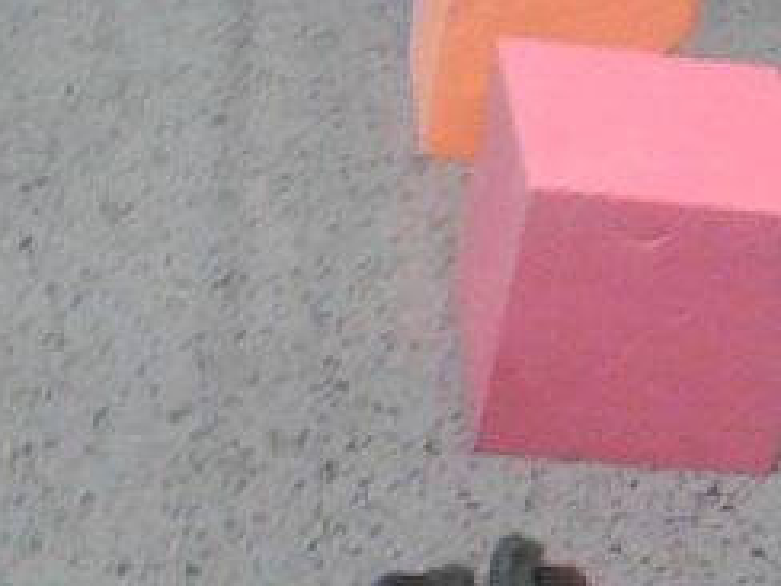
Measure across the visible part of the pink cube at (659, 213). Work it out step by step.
Real size: about 8.0 cm
Opposite edges: (633, 462), (677, 57)
Size in pixels = sqrt((677 - 633)^2 + (462 - 57)^2) = 407 px
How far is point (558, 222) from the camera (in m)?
0.27
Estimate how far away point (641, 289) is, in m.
0.28
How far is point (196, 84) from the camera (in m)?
0.40
